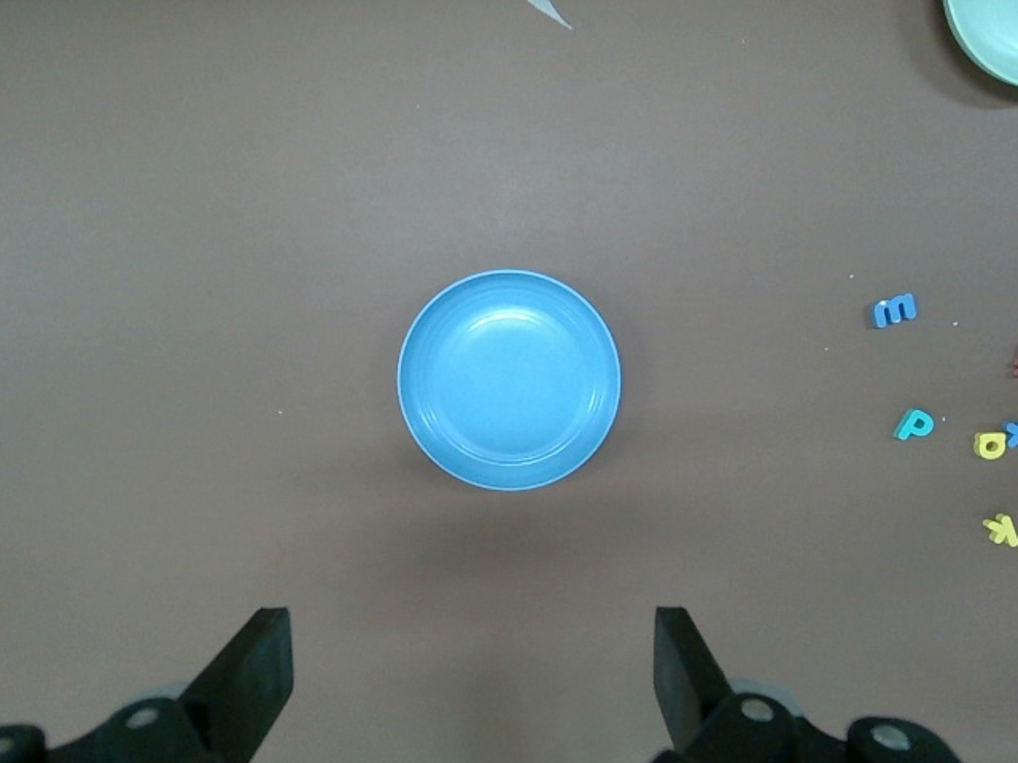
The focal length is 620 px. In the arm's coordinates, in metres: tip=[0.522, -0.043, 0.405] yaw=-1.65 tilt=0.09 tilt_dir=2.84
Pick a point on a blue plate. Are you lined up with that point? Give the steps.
Blue plate: at (511, 374)
Where the gripper would land: (511, 380)
Error right in the picture ~ 0.001 m
Error up in the picture ~ 0.006 m
Picture right, in the arm's axes = (cos(yaw), sin(yaw)) = (cos(-1.65), sin(-1.65)) = (-0.079, -0.997)
Picture up, in the arm's axes = (-sin(yaw), cos(yaw)) = (0.997, -0.079)
Move = error right * picture right + error up * picture up = 0.001 * (-0.079, -0.997) + 0.006 * (0.997, -0.079) = (0.006, -0.001) m
New position = tip + move = (0.522, -0.043) + (0.006, -0.001) = (0.528, -0.044) m
Distance to move = sqrt(0.006**2 + (-0.001)**2) = 0.006 m
Lined up (within 0.02 m)? 0.006 < 0.02, so yes
